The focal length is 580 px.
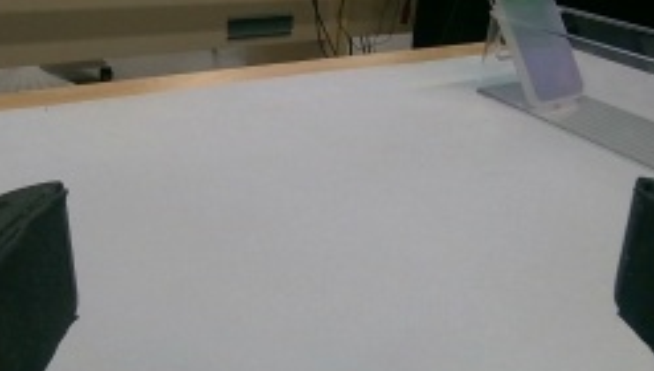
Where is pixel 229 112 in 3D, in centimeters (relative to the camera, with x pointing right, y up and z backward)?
(-7.6, 5.6, -43.7)

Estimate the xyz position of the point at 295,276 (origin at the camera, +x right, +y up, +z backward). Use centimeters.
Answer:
(-1.5, -4.3, -27.0)

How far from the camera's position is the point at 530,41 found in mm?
492

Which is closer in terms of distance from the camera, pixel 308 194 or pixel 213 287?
pixel 213 287

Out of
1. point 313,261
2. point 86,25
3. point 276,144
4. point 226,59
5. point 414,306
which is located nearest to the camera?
point 414,306

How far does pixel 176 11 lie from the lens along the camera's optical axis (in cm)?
147.5

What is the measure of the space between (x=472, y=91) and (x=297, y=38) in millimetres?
1244

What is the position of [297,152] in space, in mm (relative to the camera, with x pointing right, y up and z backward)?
(-20, 23, -390)

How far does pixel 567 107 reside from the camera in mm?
497

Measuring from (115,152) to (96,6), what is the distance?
3.805 ft

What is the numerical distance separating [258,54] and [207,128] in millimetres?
1315

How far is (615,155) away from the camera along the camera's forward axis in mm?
437

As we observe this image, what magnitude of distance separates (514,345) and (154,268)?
0.527 feet

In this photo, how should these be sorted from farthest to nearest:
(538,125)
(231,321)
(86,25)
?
1. (86,25)
2. (538,125)
3. (231,321)

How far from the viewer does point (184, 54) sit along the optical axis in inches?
60.97

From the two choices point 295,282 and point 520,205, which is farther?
point 520,205

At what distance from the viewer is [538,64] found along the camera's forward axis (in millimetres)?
488

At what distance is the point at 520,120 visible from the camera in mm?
486

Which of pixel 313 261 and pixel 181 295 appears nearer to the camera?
pixel 181 295

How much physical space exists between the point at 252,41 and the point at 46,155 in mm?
1352

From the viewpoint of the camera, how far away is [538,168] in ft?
1.330

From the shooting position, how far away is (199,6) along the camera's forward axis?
150.2 cm

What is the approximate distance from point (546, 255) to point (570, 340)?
64 millimetres
